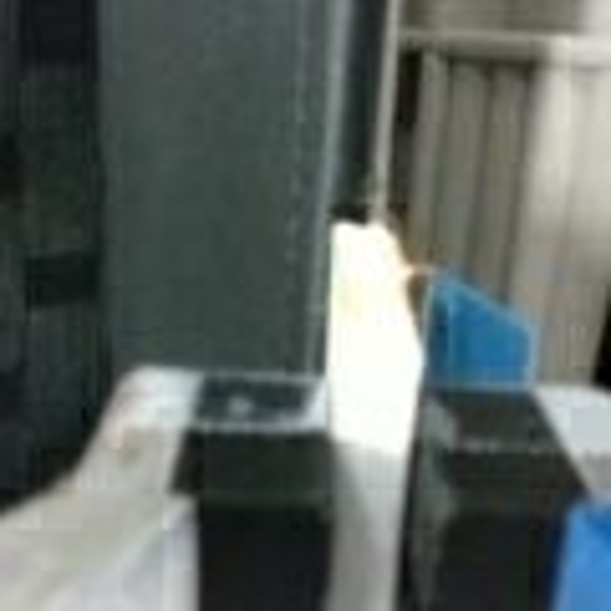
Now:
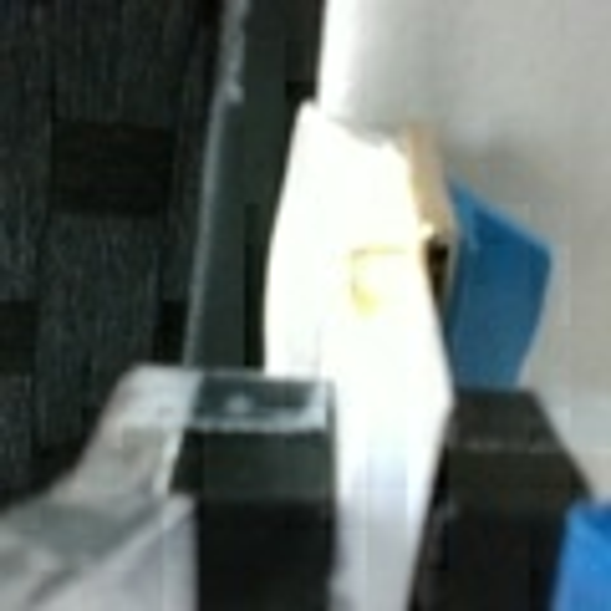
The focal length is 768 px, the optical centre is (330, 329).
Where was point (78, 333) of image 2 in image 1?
out of view
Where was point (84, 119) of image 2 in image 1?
out of view
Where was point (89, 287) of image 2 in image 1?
out of view
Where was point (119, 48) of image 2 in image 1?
out of view
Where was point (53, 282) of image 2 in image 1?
out of view
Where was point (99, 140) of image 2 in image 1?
out of view
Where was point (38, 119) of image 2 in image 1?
out of view
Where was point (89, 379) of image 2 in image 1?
out of view
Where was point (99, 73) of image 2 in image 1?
out of view
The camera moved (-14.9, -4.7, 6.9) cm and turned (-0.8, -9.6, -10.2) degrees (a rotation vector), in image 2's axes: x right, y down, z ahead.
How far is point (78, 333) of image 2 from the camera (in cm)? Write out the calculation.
In image 1: out of view, so can't triangulate
Estimated depth ≈ 25.8 cm
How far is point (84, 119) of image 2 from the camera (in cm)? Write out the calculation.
In image 1: out of view, so can't triangulate
Estimated depth ≈ 22.9 cm
